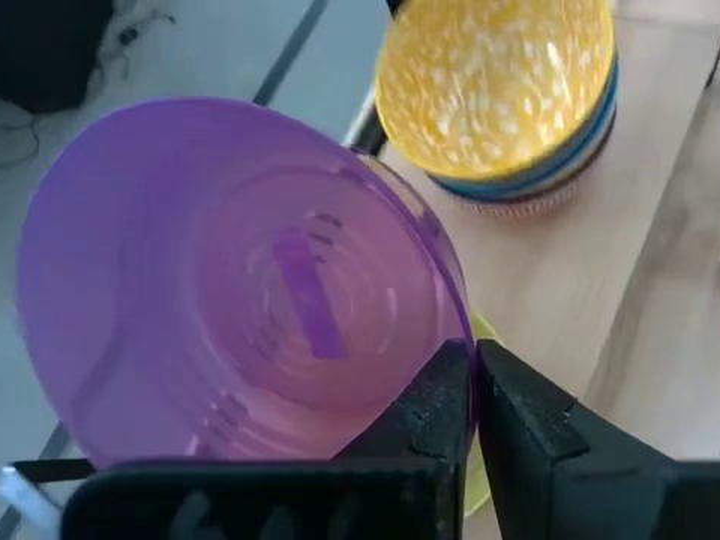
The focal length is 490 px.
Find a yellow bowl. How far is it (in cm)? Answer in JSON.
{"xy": [494, 66], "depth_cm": 24.1}
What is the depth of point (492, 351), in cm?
9.7
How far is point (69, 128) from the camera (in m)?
1.86
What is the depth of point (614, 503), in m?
0.04
